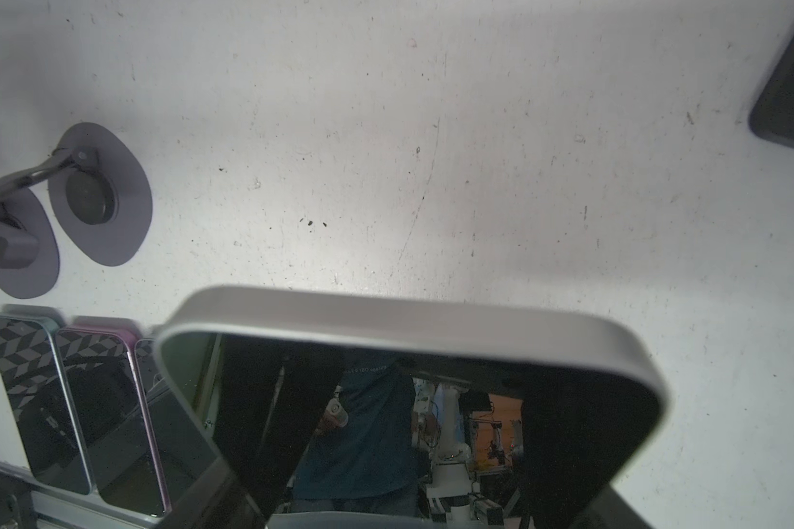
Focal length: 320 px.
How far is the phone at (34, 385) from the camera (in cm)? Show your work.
Physical size ≈ 14.2 cm
Opposite edges: (20, 314), (56, 487)
Size in pixels = √((56 - 20)² + (487 - 314)²) = 177 px
Depth = focal length × physical size / size in pixels = 320 × 14.2 / 177 = 25.7 cm
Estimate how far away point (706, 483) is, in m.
0.160
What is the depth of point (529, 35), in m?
0.146
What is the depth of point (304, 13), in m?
0.166
